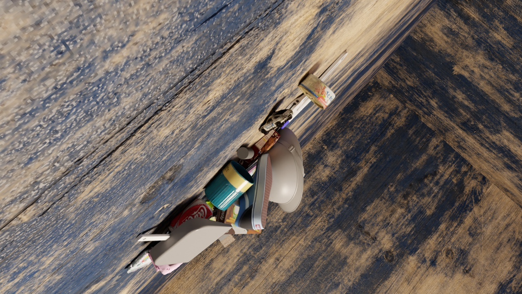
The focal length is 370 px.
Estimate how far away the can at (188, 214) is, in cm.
95.3
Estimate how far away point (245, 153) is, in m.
0.96
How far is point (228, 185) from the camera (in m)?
0.94
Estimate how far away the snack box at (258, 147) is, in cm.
108.2
